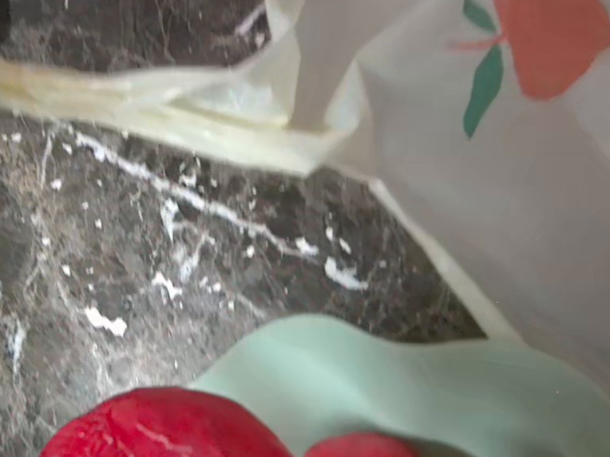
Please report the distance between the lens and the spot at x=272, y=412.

About 204 mm

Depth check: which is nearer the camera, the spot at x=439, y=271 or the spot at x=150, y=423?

The spot at x=150, y=423

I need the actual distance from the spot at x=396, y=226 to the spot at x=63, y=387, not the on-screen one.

About 200 mm

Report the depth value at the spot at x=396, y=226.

About 264 mm

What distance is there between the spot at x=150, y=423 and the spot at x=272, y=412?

About 128 mm

